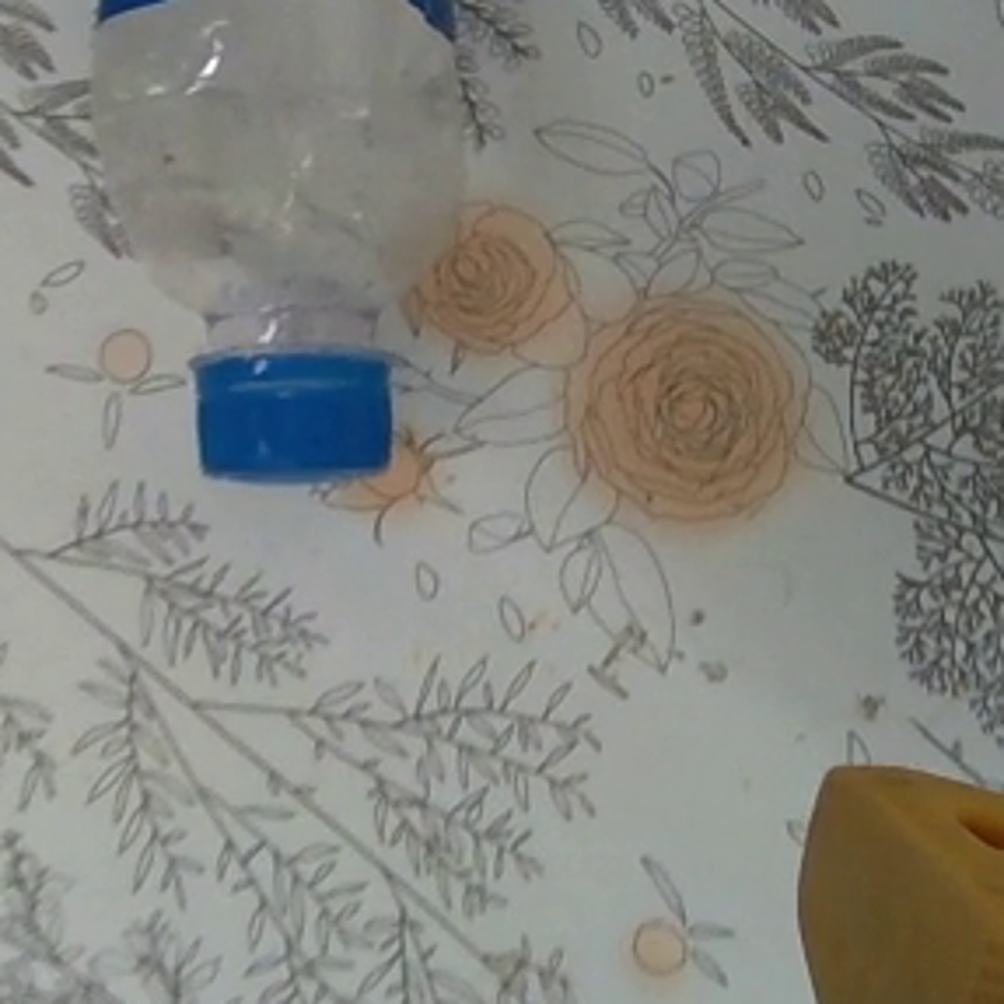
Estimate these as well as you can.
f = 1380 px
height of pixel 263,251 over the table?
It's 42 mm up.
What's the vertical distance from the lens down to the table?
The camera is at 239 mm.
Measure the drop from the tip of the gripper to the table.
The tips are 141 mm up.
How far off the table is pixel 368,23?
It's 52 mm up.
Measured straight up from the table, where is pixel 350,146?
It's 47 mm up.
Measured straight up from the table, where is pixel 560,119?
It's 0 mm up.
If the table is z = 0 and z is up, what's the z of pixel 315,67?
It's 52 mm up.
